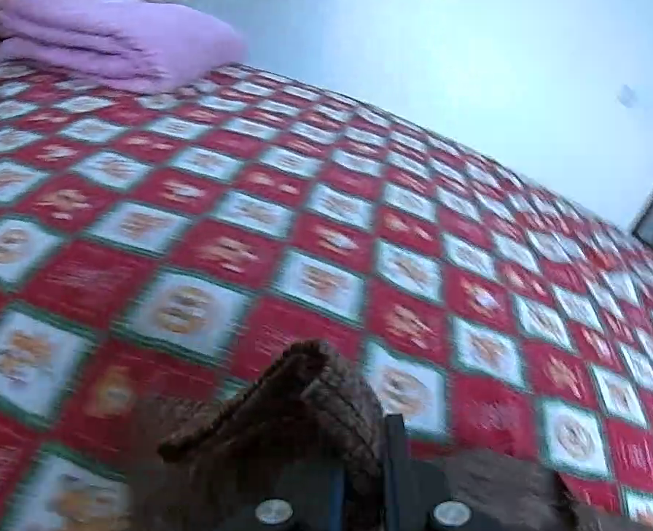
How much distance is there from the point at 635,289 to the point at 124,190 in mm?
925

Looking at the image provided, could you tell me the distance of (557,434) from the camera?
1.187ft

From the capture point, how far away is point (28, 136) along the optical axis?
49.4cm

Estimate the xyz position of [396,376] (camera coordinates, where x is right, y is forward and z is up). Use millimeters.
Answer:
(60, 371, -95)

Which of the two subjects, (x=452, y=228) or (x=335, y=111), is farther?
(x=335, y=111)

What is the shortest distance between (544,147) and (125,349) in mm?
2089

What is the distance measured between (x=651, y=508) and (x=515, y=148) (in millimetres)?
1897

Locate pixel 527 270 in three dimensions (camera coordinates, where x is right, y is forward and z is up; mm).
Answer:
(307, 636, -3)

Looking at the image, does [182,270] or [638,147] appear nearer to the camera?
[182,270]

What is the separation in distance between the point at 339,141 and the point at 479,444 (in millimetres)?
626

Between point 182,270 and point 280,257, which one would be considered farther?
point 280,257

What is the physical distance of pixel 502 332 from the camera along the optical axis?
1.574ft

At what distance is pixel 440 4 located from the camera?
1.652 m

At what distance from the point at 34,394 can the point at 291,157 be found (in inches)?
20.43

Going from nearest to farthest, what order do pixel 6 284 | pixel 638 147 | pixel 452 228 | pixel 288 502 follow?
pixel 288 502, pixel 6 284, pixel 452 228, pixel 638 147

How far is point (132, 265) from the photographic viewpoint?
368mm

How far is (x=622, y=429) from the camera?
0.389 meters

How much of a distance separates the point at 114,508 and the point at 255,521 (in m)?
0.195

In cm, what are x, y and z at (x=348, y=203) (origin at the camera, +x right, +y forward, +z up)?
(3.0, 60.7, 8.5)

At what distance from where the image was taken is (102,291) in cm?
33.5

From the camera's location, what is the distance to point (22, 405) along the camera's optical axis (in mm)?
233

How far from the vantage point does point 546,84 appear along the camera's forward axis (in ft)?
5.747

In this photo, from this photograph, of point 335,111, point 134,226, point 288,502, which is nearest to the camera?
point 288,502
